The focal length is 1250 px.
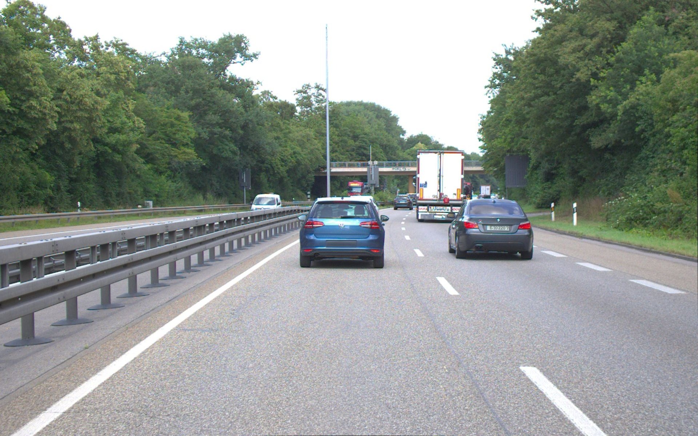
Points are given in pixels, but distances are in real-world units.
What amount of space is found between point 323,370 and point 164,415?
94.4 inches

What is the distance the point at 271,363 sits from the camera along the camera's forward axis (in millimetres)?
11259

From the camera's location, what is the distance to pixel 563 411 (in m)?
8.91

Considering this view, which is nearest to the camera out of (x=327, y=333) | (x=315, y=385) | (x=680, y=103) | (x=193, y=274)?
(x=315, y=385)

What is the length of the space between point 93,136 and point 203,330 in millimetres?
65201

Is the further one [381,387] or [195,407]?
[381,387]

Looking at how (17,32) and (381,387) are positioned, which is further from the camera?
(17,32)

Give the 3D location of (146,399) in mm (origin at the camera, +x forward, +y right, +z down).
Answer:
(9196, -1480, 1365)

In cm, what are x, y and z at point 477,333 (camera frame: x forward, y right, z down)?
(1382, 145, 132)

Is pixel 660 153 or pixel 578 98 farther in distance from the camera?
pixel 578 98

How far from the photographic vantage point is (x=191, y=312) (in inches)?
621

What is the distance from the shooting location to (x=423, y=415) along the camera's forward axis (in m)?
8.67

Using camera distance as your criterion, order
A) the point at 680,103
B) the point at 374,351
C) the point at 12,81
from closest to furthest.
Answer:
the point at 374,351 → the point at 680,103 → the point at 12,81

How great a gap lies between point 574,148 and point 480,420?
2710 inches

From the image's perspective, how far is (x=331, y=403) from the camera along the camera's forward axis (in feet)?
30.0

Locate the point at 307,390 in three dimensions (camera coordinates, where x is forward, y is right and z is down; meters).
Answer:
(9.65, -0.31, 1.37)

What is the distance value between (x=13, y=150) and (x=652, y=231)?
35.2 meters

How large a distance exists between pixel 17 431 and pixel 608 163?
5794cm

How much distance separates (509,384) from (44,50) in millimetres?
65089

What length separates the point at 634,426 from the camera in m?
8.34

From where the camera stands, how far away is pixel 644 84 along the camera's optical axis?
5406 centimetres

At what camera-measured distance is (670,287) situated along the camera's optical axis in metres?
21.0

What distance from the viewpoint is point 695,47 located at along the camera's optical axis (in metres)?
54.2
